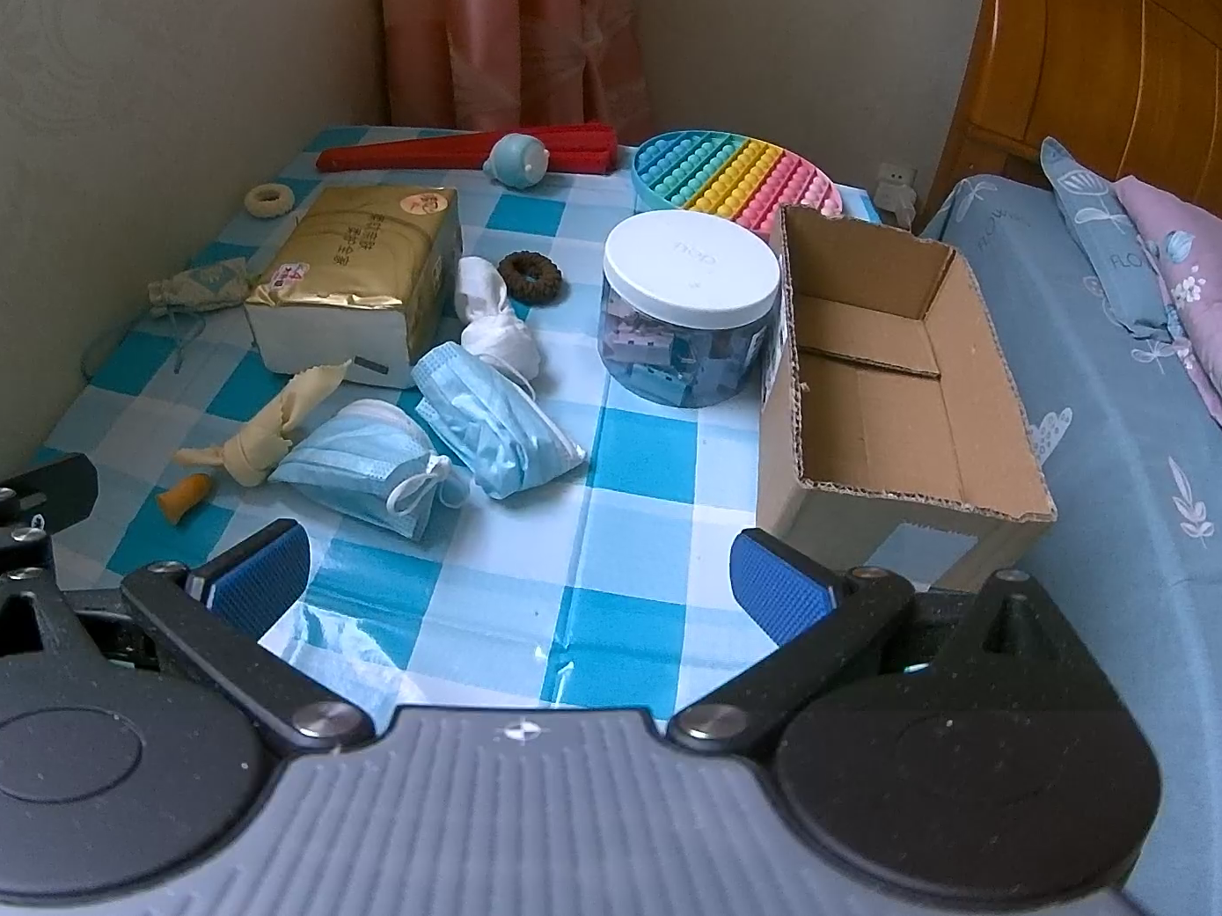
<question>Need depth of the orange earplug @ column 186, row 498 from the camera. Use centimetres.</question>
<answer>28.8 centimetres.</answer>
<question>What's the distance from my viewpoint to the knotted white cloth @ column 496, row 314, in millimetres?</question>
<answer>354 millimetres.</answer>
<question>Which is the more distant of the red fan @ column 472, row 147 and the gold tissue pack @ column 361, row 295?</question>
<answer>The red fan.</answer>
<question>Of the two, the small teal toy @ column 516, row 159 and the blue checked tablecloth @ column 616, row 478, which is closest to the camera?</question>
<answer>The blue checked tablecloth.</answer>
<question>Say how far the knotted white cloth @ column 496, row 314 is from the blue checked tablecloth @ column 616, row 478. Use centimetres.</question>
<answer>10.9 centimetres.</answer>
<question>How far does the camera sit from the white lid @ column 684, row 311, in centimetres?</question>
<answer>31.1 centimetres.</answer>
